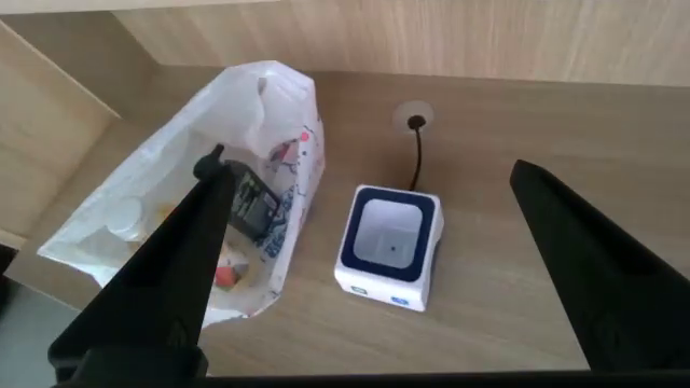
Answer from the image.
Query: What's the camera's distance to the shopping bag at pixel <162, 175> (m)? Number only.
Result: 0.400
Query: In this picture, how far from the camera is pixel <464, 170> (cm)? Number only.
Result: 44.5
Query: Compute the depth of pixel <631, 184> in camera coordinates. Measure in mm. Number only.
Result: 383
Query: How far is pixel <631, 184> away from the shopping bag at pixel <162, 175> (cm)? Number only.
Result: 52.2
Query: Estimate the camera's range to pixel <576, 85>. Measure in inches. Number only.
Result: 17.9
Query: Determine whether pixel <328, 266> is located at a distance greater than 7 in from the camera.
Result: Yes
